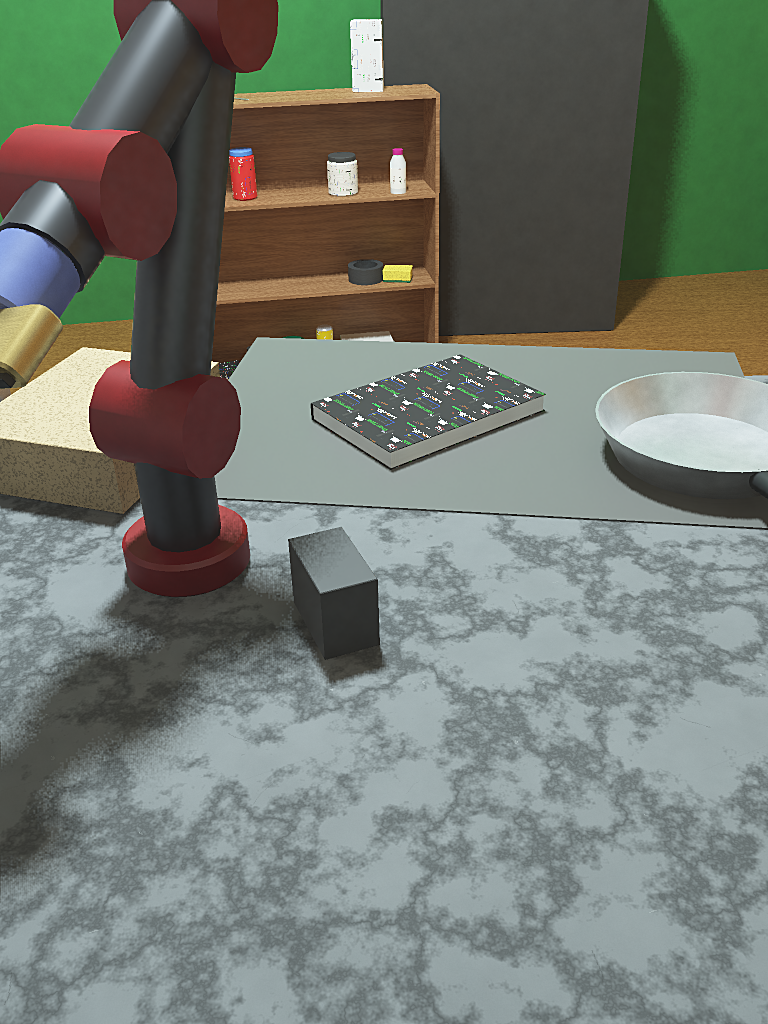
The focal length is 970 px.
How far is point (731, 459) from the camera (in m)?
1.04
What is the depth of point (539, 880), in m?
0.60
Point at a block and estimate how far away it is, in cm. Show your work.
Position in the image: (334, 592)
Endpoints: (321, 531), (351, 652)
Size in pixels = √((351 - 321)² + (652 - 531)²) = 125 px
Physical size ≈ 10.6 cm
Depth = focal length · physical size / size in pixels = 970 · 10.6 / 125 = 82.3 cm
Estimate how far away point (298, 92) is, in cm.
280.2
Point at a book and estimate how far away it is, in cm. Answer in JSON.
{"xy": [426, 410], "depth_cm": 111.7}
